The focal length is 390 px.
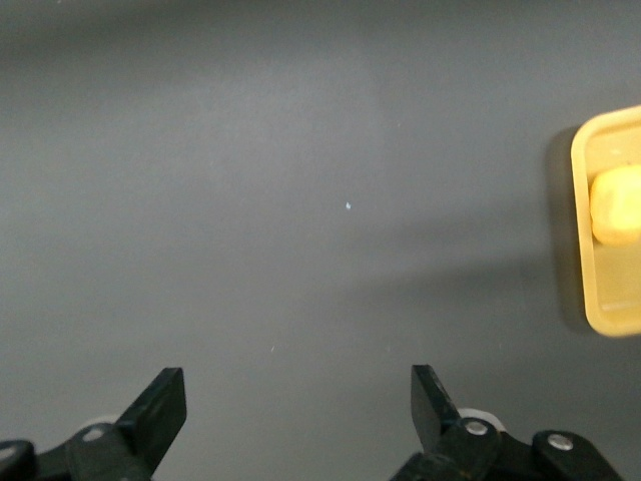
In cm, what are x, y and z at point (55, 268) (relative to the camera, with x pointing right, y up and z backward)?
(-38.0, -3.3, -54.5)

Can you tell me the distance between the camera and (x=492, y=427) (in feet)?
0.352

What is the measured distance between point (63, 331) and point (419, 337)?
0.514 m

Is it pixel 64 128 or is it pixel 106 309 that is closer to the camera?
pixel 64 128

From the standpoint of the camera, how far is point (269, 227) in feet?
1.660

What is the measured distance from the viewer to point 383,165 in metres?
0.477

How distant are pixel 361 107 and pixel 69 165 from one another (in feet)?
1.277

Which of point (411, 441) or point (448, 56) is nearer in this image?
point (448, 56)

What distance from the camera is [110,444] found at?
0.100 meters

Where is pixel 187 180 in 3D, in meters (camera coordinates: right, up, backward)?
(-0.176, 0.083, -0.501)

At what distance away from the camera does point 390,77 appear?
454mm

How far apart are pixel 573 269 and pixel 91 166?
63.5cm

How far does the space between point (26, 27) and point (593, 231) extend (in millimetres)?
724

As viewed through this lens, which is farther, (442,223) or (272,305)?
(272,305)

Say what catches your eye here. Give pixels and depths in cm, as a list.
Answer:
- tray (605,321): 47.3 cm

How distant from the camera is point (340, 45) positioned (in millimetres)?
451

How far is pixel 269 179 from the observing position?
49.2 centimetres

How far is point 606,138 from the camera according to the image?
44.3 centimetres
